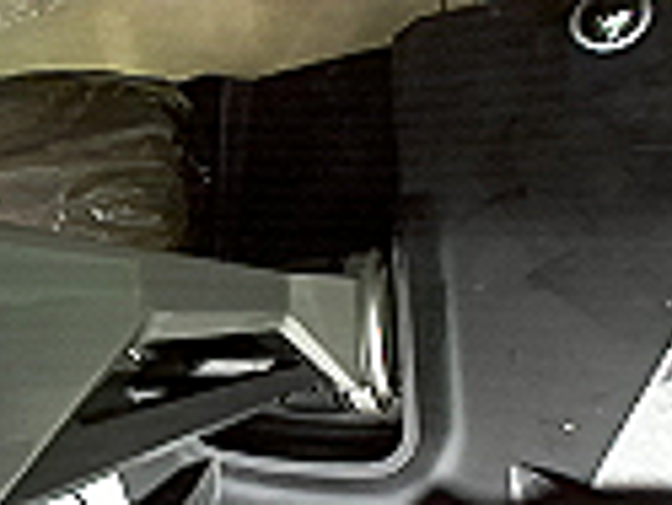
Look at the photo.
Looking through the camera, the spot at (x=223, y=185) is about 49.1 cm away.
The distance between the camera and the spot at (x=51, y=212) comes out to 31.6 cm.
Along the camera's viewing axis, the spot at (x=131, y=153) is 33.7 cm out.
